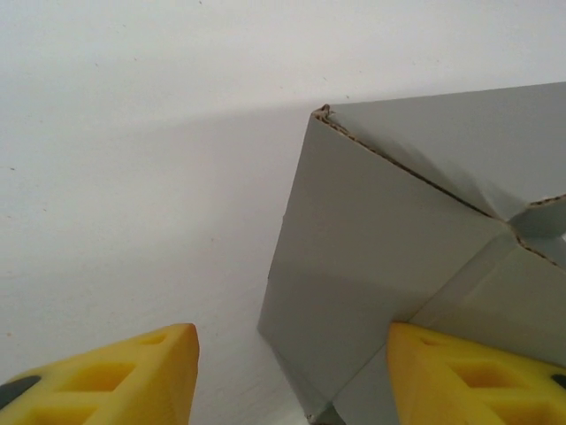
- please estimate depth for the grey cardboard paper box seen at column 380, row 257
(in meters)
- About 0.082 m.
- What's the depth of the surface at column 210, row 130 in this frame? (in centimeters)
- About 18.2 cm.
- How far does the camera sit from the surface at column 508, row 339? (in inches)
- About 2.7 in.
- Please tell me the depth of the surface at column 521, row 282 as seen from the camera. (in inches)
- About 2.5 in.
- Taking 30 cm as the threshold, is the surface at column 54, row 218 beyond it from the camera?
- No.
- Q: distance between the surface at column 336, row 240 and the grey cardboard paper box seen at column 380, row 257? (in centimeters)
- About 1.3 cm.
